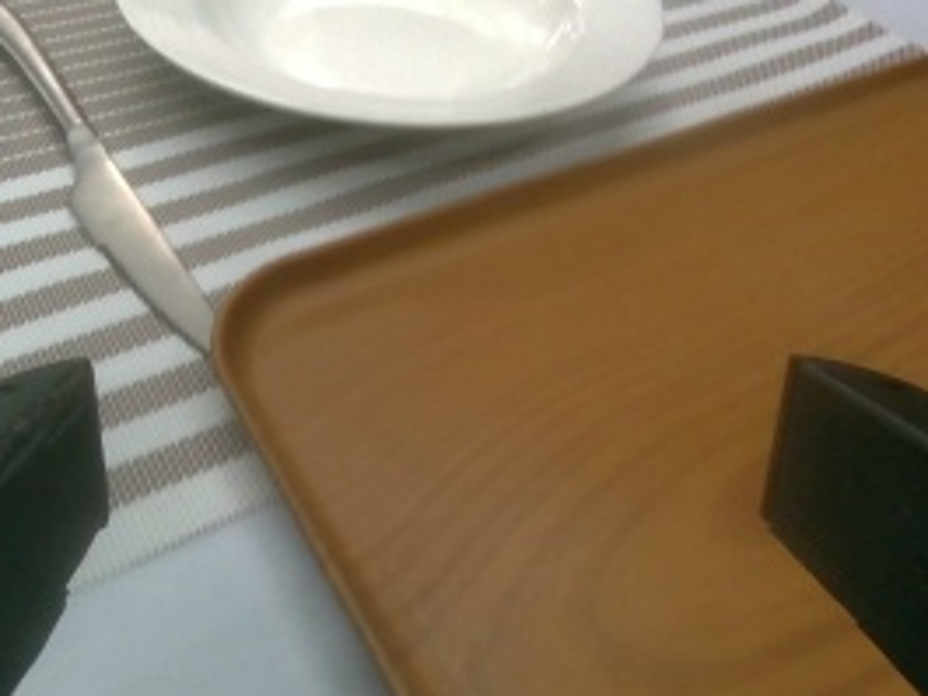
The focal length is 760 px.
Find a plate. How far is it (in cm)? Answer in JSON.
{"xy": [379, 22], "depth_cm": 32.6}
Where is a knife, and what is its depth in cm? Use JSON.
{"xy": [117, 222], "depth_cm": 23.7}
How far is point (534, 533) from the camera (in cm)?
17.4
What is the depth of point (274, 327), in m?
0.209
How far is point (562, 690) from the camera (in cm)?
15.2
